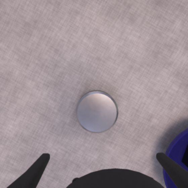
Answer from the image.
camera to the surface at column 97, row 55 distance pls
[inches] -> 12.2
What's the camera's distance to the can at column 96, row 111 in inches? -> 11.3
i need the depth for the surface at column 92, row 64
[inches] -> 12.3
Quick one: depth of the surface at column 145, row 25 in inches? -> 12.0
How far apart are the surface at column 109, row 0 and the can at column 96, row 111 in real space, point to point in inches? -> 8.9
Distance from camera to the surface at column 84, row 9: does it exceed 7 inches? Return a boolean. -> True
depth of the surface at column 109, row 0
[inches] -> 11.8
